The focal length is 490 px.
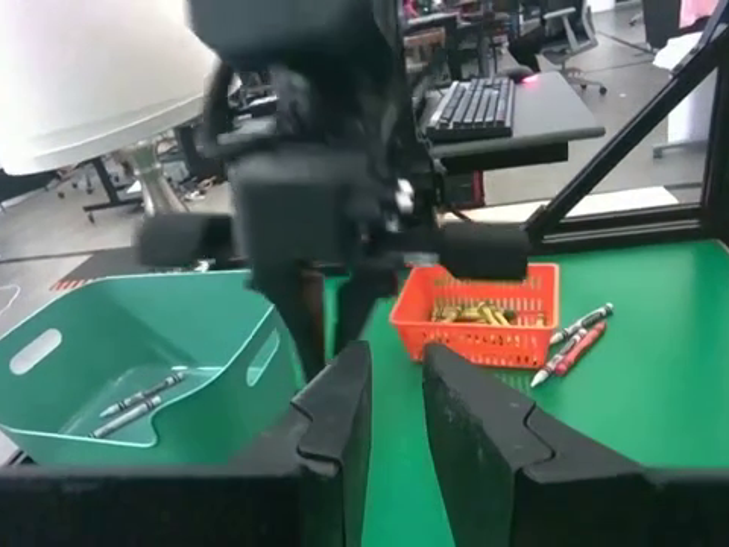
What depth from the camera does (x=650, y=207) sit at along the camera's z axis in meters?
0.64

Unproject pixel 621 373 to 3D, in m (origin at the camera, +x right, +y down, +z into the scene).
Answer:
(0.224, 0.087, 0.431)

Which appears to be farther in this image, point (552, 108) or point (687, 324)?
point (552, 108)

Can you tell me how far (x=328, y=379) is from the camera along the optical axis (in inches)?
3.32

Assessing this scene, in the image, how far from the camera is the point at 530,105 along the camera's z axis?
1031 mm

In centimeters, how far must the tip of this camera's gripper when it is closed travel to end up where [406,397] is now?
36.2

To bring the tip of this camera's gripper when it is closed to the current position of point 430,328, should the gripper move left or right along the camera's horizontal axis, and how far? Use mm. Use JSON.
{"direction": "right", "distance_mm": 54}

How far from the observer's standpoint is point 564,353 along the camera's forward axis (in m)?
0.46

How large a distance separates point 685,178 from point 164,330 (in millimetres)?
2833

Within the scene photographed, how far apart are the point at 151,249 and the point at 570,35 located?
4.16 m

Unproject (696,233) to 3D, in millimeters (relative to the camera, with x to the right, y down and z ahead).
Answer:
(396, -48, 592)

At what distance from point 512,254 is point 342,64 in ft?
0.35

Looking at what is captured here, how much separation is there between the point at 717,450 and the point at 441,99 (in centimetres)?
94.1

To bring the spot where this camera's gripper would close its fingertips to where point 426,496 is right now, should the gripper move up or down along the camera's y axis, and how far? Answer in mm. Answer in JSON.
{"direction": "down", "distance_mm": 145}

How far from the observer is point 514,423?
6.9 centimetres

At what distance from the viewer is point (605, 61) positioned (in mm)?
4092

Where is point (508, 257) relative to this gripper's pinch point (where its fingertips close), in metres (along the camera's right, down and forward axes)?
(0.055, -0.027, 0.106)

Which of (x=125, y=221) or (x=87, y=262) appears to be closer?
(x=87, y=262)

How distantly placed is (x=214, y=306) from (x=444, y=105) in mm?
751

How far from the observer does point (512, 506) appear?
0.198 ft

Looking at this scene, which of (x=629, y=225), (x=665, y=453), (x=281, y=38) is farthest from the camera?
(x=629, y=225)

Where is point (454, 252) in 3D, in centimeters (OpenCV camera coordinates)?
(3.9, -0.9, 21.7)

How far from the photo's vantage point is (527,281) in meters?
0.52

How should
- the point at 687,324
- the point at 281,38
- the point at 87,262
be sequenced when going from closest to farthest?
the point at 281,38 < the point at 687,324 < the point at 87,262

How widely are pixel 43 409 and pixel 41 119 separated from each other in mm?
281

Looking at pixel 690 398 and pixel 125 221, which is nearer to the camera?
pixel 690 398

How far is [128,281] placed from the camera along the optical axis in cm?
53.6
